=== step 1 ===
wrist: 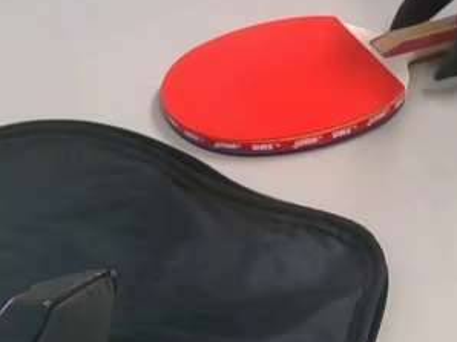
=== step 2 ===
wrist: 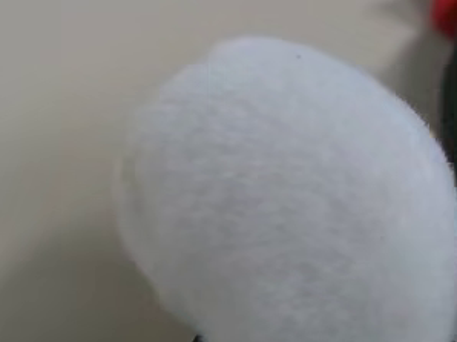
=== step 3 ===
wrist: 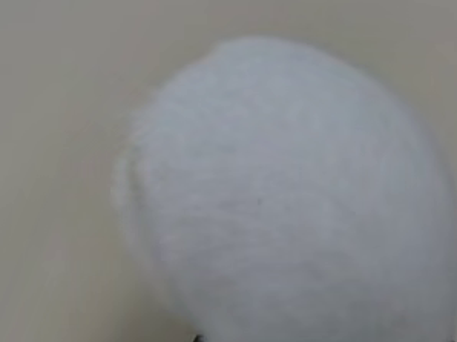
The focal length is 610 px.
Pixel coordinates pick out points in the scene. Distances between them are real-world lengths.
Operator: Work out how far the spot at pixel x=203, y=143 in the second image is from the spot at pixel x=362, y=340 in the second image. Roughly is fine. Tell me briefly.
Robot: Around 1 in.
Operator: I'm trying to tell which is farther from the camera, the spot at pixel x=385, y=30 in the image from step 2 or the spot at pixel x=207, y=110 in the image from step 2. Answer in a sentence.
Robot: The spot at pixel x=385, y=30 in the image from step 2 sits farther back.
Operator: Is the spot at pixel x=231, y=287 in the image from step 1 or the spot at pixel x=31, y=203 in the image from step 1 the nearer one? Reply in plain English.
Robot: The spot at pixel x=231, y=287 in the image from step 1, I think.
